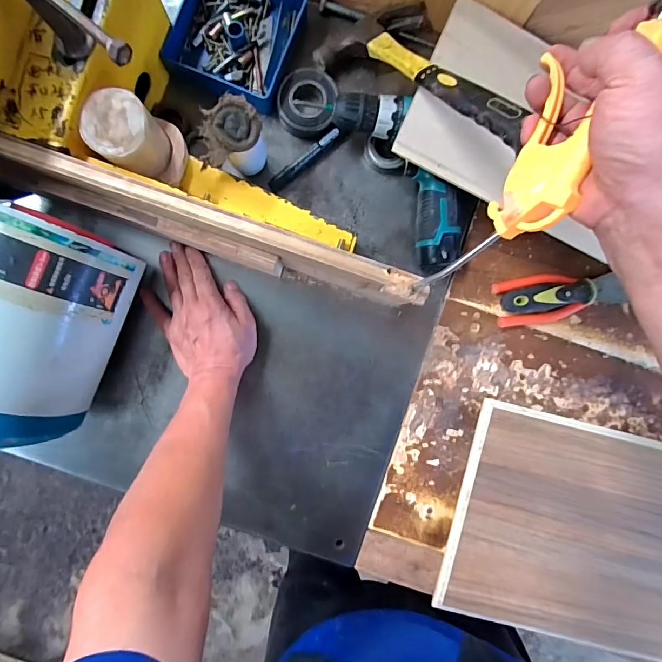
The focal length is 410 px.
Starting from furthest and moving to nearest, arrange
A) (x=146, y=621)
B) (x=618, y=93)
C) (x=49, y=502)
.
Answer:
(x=49, y=502) > (x=146, y=621) > (x=618, y=93)

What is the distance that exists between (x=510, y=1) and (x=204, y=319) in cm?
48.5

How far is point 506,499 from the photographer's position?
20.92 inches

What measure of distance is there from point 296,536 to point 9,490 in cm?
125.1

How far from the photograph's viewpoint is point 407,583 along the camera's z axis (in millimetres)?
548

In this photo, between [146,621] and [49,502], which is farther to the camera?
[49,502]

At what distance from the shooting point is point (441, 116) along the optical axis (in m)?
0.44

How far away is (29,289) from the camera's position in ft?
1.24

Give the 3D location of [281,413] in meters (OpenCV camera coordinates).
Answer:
(-0.063, 0.104, 0.525)

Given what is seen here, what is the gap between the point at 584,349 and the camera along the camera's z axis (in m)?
0.55

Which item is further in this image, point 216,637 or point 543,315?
point 216,637

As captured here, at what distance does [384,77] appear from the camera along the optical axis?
1.715 feet

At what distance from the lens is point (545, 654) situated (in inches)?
57.49

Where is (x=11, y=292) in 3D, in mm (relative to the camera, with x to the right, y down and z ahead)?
(-295, -36, 371)

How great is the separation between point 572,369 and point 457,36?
419 mm

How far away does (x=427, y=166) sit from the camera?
45.5cm

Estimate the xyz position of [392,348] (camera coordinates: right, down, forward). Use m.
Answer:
(0.077, 0.022, 0.529)

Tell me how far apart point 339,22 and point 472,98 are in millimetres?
250

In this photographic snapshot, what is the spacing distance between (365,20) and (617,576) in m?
0.78

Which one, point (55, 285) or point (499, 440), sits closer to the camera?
point (55, 285)

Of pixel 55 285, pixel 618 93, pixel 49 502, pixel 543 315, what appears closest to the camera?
pixel 618 93

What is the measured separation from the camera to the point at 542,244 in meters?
0.54

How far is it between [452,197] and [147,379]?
1.422 ft
